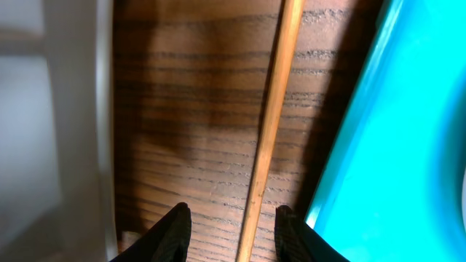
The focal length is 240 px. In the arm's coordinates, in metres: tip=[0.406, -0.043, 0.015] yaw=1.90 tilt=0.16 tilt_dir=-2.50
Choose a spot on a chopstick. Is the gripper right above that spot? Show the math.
Chopstick: pixel (269, 124)
Where the gripper would land: (234, 186)
Gap right in the picture ≈ 0.015 m
Gap up in the picture ≈ 0.033 m
Picture right, in the arm's axes = (cos(yaw), sin(yaw)) = (cos(1.90), sin(1.90)) = (-0.323, 0.946)
Picture up, in the arm's axes = (-sin(yaw), cos(yaw)) = (-0.946, -0.323)
Move = gap right * picture right + gap up * picture up = 0.015 * (-0.323, 0.946) + 0.033 * (-0.946, -0.323) = (-0.036, 0.004) m
Target = tip + move = (0.406, -0.043) + (-0.036, 0.004) = (0.370, -0.039) m
Distance to move = sqrt((-0.036)^2 + 0.004^2) = 0.036 m
Lined up (within 0.02 m)? 0.036 >= 0.02, so no
